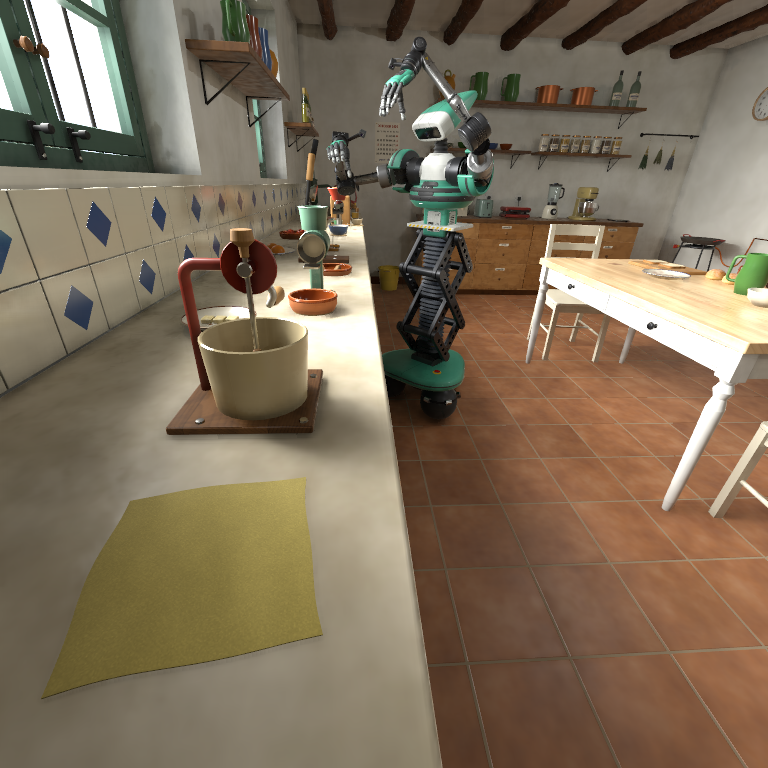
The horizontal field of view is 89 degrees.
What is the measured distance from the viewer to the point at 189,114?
55.42 inches

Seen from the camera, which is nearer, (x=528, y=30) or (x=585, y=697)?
(x=585, y=697)

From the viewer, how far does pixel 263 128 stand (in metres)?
3.18

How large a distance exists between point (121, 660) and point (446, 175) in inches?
75.92

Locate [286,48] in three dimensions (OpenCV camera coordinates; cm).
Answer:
(-83.9, -288.7, 334.1)

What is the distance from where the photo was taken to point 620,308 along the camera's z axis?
6.263 ft

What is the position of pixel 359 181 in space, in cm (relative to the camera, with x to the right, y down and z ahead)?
(-12.5, -103.2, 197.9)

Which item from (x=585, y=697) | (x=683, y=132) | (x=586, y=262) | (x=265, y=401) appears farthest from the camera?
(x=683, y=132)

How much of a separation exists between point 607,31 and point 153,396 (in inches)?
214.69

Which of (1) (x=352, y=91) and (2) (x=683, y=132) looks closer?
(1) (x=352, y=91)

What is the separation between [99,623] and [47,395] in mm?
500

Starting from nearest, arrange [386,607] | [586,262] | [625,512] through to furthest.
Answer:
[386,607], [625,512], [586,262]

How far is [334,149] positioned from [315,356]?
3.524 ft

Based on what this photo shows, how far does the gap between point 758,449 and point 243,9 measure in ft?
8.10

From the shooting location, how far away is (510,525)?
5.058 feet

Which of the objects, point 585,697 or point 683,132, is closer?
point 585,697

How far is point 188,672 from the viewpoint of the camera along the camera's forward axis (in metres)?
0.29

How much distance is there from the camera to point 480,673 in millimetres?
1069

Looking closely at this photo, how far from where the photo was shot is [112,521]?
419 mm

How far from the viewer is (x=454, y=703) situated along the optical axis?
1.01 metres

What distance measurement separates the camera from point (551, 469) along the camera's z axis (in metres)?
1.85

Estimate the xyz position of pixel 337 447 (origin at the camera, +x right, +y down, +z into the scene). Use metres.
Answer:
(-0.066, 0.090, 0.547)

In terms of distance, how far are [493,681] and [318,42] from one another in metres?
5.31
